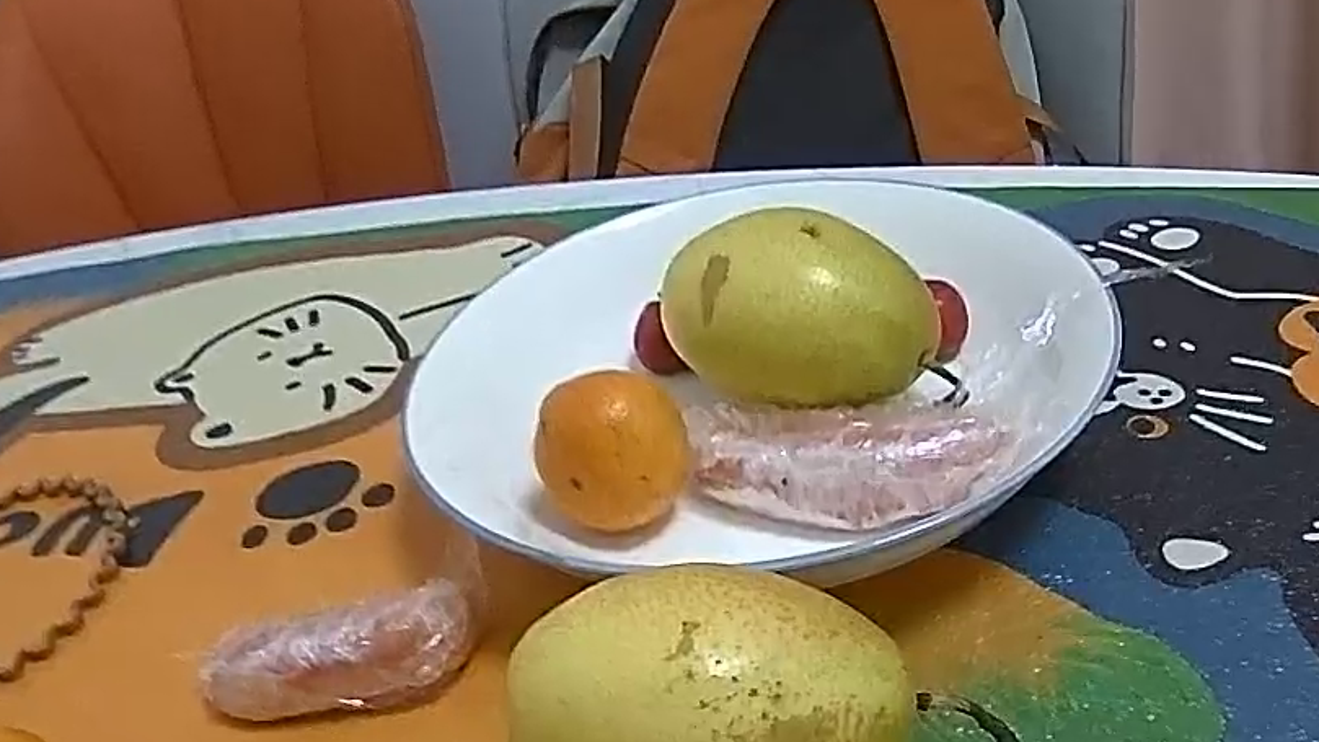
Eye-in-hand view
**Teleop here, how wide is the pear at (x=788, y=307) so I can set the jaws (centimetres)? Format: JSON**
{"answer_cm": 7.8}

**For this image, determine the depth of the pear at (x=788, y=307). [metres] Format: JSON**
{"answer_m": 0.324}

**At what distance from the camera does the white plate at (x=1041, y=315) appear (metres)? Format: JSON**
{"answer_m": 0.329}

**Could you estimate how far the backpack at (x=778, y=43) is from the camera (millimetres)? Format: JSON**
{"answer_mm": 731}

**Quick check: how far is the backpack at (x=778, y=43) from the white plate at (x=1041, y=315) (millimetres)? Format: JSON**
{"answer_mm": 466}

